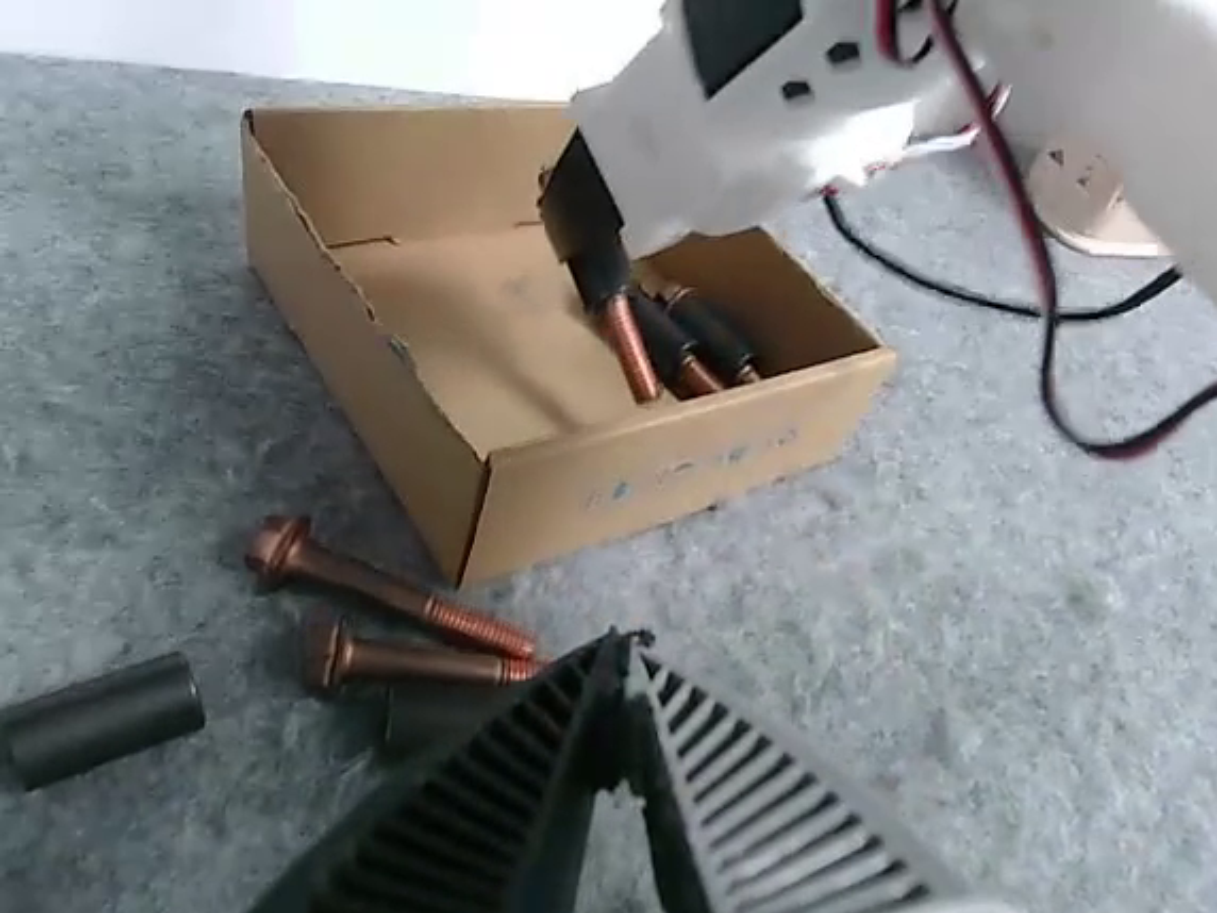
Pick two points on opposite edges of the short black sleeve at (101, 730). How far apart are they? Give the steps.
Physical size ≈ 1.8 cm
Opposite edges: (85, 681), (112, 761)
Apparent size = √((112 − 85)² + (761 − 681)²) = 84 px
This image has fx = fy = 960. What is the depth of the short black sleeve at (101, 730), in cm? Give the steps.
Distance from the camera = focal length × physical size ÷ apparent size = 960 × 1.8 ÷ 84 = 20.6 cm
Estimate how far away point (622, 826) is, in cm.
22.9
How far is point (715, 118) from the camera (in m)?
0.190
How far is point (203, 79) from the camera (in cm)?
38.4
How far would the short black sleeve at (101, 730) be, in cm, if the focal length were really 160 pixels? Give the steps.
Distance from the camera = focal length × physical size ÷ apparent size = 160 × 1.8 ÷ 84 = 3.4 cm
